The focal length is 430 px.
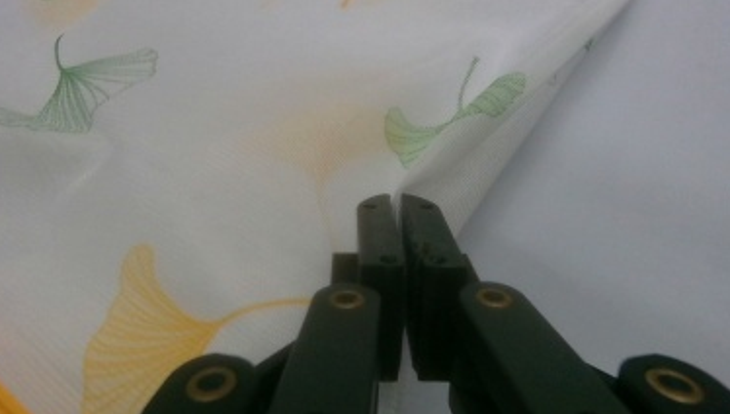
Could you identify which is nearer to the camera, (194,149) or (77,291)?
(77,291)

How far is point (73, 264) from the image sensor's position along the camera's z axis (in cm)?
13.4

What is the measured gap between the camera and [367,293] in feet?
0.238

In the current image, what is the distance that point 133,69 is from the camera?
0.188 m

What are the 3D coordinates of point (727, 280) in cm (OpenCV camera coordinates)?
(11.2, 2.3, 13.4)

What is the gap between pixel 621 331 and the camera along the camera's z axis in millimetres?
127

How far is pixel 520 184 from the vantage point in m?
0.143

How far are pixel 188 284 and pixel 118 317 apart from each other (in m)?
0.020

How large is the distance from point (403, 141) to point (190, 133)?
0.087 meters

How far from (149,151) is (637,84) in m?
0.198

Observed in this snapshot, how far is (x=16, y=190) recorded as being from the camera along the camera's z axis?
156 mm

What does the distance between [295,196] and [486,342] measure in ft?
0.327

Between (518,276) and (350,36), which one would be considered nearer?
(518,276)

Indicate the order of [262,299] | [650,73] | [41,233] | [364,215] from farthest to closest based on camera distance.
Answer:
1. [650,73]
2. [41,233]
3. [262,299]
4. [364,215]

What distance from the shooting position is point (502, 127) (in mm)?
159

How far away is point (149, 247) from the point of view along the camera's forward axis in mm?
137

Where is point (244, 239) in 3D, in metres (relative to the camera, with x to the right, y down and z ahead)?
(-0.039, 0.010, 0.137)

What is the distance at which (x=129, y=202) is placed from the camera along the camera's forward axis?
0.152 meters

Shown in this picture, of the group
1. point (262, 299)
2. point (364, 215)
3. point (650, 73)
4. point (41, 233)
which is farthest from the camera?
point (650, 73)

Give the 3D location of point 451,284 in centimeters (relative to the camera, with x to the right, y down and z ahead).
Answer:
(1.5, 1.4, 7.5)

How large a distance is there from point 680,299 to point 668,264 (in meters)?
0.011

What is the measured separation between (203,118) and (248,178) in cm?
4.0

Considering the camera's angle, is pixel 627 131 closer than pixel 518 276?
No
